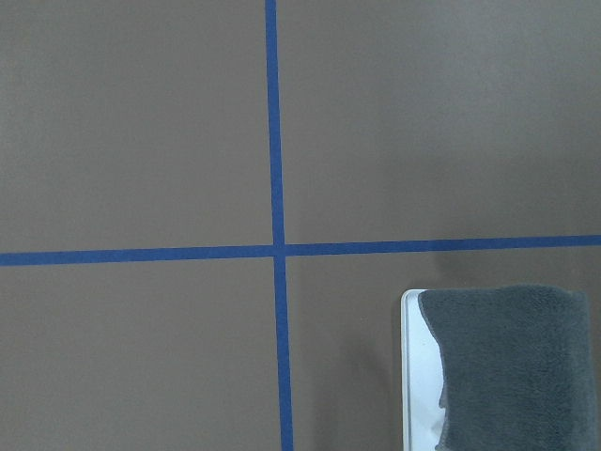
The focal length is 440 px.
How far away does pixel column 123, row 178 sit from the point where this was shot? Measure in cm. around 36.0 cm
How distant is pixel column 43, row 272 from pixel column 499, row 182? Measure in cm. around 40.1 cm
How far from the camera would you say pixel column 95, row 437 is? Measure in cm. around 33.3 cm
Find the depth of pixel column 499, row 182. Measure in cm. around 41.0 cm
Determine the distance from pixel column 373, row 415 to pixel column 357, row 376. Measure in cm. around 3.5 cm
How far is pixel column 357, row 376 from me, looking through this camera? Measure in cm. around 36.8 cm
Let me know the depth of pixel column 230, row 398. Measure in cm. around 35.1 cm
